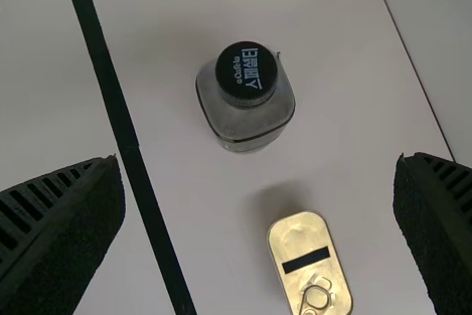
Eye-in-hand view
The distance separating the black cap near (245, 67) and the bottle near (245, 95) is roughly 0.7 inches.
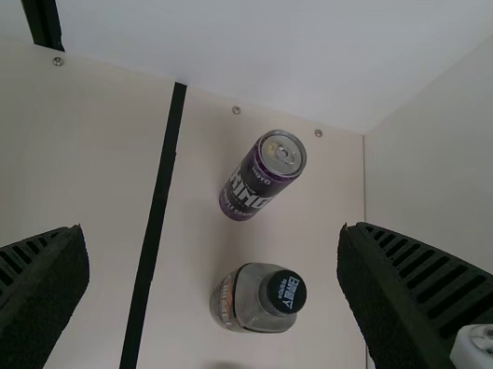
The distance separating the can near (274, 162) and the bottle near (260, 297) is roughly 5.4 inches.
